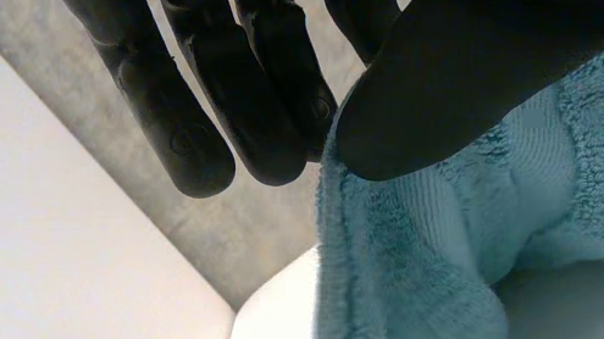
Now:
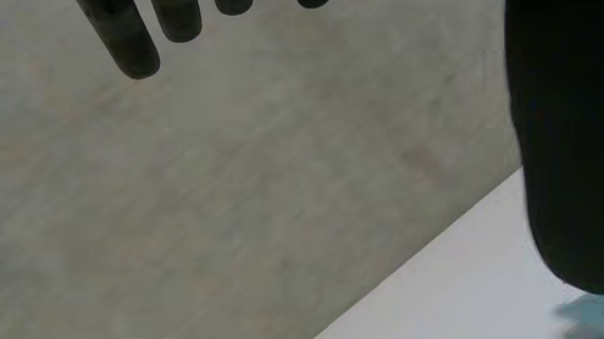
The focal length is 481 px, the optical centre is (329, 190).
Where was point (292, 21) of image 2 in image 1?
out of view
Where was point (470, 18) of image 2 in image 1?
out of view
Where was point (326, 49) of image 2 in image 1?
out of view
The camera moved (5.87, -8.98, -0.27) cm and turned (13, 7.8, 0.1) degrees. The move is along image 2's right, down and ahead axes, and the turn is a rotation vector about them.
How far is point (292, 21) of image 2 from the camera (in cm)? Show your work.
Match in image 1: out of view, so can't triangulate
Estimated depth ≈ 64.0 cm
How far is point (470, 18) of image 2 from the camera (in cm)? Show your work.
Match in image 1: out of view, so can't triangulate
Estimated depth ≈ 69.1 cm
